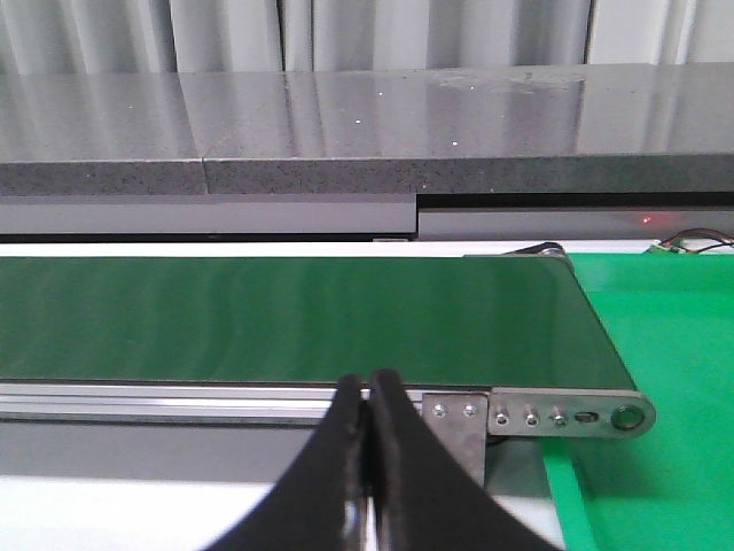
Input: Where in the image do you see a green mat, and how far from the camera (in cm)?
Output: (665, 344), 43 cm
